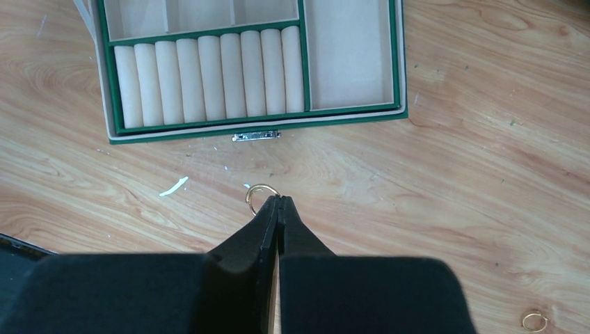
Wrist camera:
Q: Which is closest to the camera between the surface at 309,85 and the surface at 484,95?
A: The surface at 309,85 is closer to the camera.
Q: At what distance from the camera does the surface at 51,104 appear?
A: Estimated at 0.288 metres.
Q: What's the straight distance from the surface at 417,48 over to the surface at 495,207?
A: About 0.166 metres.
Q: What depth does the camera see the surface at 495,207 at?
A: Around 0.282 metres.
Q: Measure the surface at 309,85 to the surface at 484,95, straight line.
A: About 0.171 metres apart.
Q: Compute the depth of the surface at 417,48 in camera coordinates.
A: Estimated at 0.270 metres.
Q: distance camera the surface at 420,58
A: Estimated at 0.271 metres.
Q: Can you tell if the surface at 186,141 is more than 0.1 metres away from the camera? (Y/N)
A: Y
